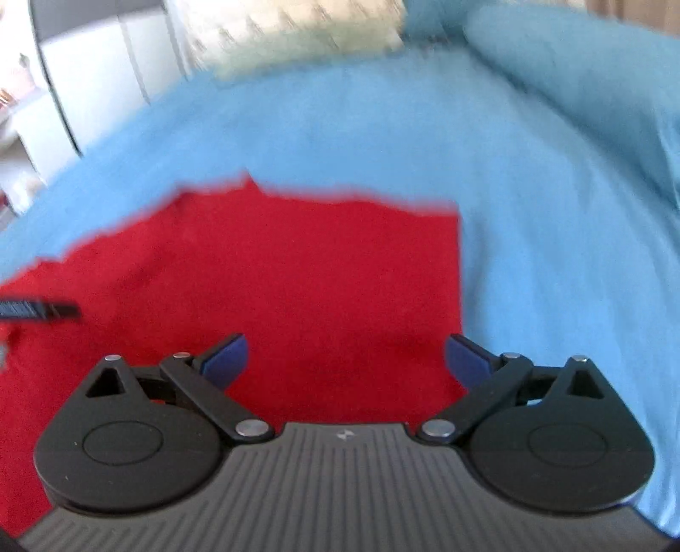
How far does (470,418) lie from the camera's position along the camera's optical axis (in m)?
0.061

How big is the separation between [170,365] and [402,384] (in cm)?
11.1

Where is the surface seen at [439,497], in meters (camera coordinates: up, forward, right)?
(-0.037, 0.041, 0.015)

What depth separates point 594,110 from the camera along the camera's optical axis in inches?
12.57

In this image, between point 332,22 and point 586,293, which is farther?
point 332,22

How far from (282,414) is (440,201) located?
235 mm

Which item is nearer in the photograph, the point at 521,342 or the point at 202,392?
the point at 202,392

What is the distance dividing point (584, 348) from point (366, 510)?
0.638ft

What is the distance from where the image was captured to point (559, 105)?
0.412m

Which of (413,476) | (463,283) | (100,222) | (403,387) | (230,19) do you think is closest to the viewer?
(413,476)

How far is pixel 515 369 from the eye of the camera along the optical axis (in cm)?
8.1

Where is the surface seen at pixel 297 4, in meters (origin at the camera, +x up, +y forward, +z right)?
(1.144, 0.982, -0.210)

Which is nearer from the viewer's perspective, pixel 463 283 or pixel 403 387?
pixel 403 387

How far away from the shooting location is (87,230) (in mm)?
371

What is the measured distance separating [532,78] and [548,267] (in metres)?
0.523

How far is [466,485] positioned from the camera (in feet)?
0.140

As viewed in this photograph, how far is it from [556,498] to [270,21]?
155.3 centimetres

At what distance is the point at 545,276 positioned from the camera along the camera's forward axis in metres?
0.209

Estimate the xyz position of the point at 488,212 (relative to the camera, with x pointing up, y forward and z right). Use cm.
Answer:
(5.5, 27.0, 13.2)

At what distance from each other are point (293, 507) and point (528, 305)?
20.6cm

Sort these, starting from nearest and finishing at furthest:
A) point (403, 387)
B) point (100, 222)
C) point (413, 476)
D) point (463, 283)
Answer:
point (413, 476) < point (403, 387) < point (463, 283) < point (100, 222)

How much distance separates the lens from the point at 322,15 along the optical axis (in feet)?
3.308

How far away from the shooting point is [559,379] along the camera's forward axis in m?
0.069
